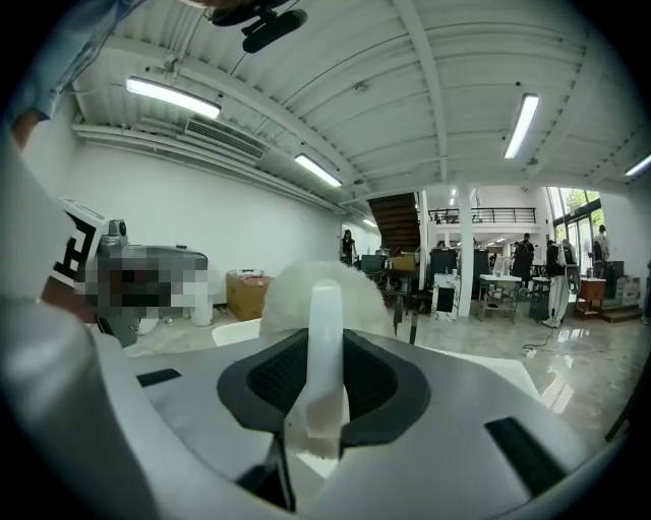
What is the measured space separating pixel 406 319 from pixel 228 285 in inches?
131.11

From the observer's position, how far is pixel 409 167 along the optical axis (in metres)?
2.672

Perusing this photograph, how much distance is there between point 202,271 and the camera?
2.140m

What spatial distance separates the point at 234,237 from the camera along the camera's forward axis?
2788 millimetres

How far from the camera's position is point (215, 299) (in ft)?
8.102

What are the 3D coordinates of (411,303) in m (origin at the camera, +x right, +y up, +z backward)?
(1.816, -1.038, -2.965)

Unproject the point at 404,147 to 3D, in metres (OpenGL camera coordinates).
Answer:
(1.321, 1.811, -2.139)

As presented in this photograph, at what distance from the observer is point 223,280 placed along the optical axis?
2610 millimetres

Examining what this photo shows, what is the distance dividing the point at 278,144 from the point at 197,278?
261.4 cm

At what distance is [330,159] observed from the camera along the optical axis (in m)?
2.717

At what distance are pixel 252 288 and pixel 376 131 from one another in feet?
9.956

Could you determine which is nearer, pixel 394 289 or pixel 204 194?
pixel 204 194

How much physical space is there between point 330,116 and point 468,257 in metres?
3.389

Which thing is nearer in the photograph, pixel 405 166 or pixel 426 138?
pixel 426 138

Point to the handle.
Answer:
(327, 334)

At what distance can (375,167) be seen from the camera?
285.9 cm

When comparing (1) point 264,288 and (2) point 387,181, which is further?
(2) point 387,181

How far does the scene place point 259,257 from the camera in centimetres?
320.6
